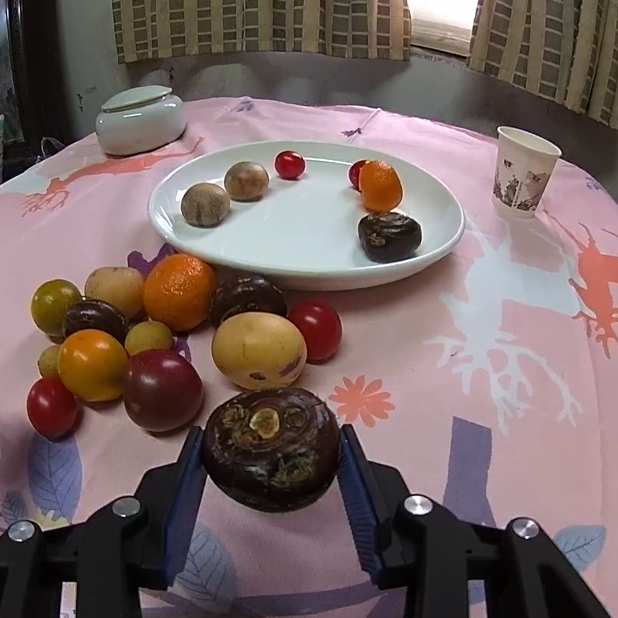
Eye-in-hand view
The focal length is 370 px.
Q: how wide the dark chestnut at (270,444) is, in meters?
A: 0.041 meters.
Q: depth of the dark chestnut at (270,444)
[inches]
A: 4.1 inches.
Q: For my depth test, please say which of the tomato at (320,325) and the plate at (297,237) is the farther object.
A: The plate.
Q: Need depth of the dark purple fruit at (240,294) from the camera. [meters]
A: 0.193 meters.
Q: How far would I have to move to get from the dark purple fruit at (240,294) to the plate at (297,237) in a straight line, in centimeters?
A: 11.0 centimeters.
